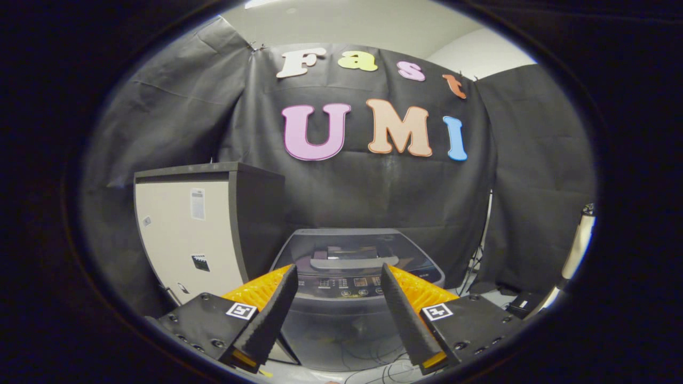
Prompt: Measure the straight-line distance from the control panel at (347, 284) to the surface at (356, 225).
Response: 45.6 centimeters

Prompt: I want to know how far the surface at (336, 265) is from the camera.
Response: 37.6 centimeters

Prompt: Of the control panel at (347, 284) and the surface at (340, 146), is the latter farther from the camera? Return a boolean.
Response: true

